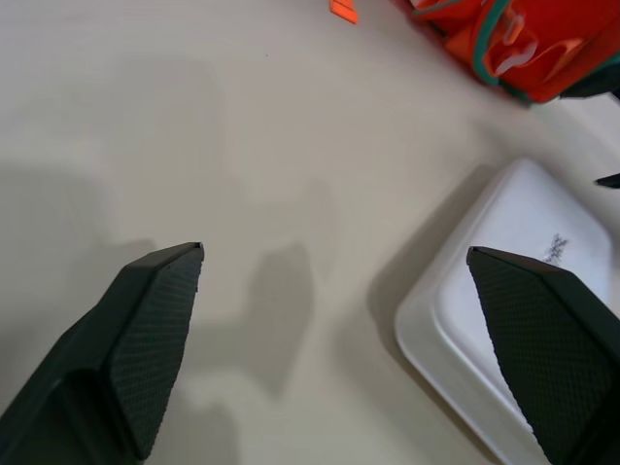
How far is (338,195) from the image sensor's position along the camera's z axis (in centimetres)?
18.0

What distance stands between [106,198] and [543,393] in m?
0.132

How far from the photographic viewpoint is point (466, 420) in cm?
14.1

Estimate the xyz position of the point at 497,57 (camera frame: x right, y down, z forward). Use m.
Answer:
(0.159, -0.149, 0.324)

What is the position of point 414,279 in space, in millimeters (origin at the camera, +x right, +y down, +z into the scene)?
(48, 22, 176)

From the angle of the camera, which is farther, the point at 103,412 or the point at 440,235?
the point at 440,235

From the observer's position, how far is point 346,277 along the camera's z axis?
159mm

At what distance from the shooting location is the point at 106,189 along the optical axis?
0.129 meters

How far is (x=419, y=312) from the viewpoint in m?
0.140

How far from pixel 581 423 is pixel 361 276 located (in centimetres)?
10.4

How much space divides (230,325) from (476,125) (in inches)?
9.85

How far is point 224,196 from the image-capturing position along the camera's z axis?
0.150 metres

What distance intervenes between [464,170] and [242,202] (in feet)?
0.524

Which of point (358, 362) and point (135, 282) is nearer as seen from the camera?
point (135, 282)

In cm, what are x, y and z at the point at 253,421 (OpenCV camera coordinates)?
(-1.7, 5.7, 11.4)

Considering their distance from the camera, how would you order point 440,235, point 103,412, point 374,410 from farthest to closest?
1. point 440,235
2. point 374,410
3. point 103,412

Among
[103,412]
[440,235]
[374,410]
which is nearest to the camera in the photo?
[103,412]

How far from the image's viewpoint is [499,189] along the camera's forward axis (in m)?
0.211

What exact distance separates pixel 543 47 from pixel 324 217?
0.276 metres

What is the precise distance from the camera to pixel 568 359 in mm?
66

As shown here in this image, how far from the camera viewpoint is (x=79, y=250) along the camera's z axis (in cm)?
11.5

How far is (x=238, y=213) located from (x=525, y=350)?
10.6 centimetres

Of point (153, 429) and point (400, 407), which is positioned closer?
point (153, 429)
